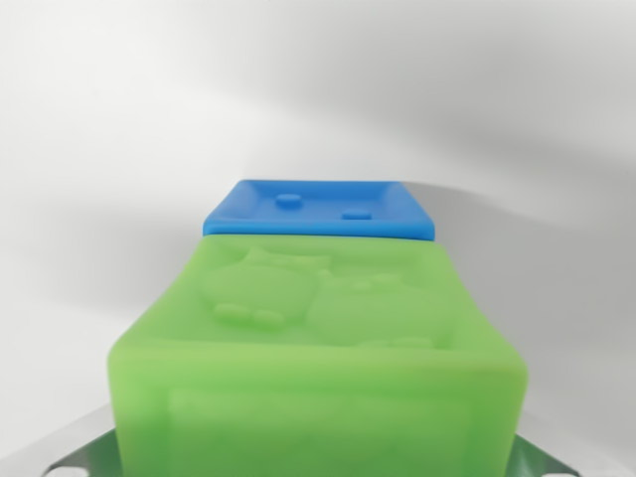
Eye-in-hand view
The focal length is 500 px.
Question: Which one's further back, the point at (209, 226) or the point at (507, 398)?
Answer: point at (209, 226)

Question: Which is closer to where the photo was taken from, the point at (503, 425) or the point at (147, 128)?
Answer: point at (503, 425)

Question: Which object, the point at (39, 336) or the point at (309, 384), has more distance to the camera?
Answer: point at (39, 336)

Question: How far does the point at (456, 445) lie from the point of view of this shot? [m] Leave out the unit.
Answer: 0.074

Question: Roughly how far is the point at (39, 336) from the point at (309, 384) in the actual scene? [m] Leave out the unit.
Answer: 0.150

